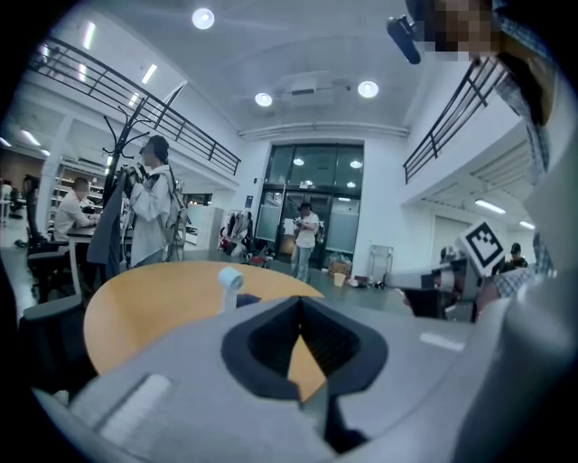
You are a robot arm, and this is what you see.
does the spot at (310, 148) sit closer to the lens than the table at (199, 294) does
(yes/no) No.
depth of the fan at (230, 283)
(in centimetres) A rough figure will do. About 33 centimetres from the camera.
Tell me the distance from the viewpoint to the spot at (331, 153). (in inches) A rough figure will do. 157 inches or so.
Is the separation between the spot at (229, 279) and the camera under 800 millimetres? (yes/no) Yes.
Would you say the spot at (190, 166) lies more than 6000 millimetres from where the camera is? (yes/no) No.
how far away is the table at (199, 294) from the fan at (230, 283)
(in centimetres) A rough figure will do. About 27 centimetres.
